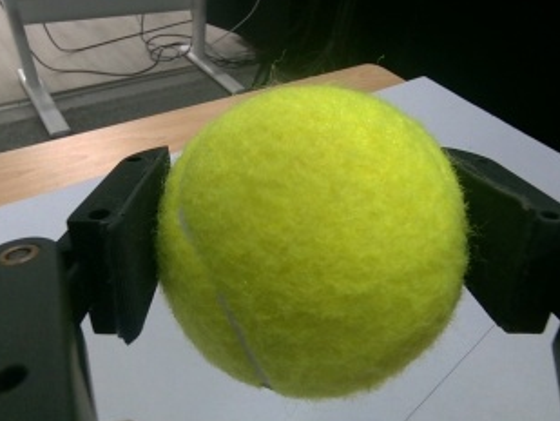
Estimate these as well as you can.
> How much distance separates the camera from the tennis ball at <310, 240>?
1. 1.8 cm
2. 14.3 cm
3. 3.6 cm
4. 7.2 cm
4. 7.2 cm
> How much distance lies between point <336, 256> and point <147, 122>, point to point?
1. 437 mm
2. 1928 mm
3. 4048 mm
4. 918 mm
1. 437 mm
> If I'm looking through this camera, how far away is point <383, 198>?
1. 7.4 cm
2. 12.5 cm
1. 7.4 cm
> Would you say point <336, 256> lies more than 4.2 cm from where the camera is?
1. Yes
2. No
1. Yes
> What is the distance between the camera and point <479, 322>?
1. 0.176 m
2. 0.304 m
2. 0.304 m
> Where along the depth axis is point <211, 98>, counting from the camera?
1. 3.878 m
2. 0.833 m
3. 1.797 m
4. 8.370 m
3. 1.797 m
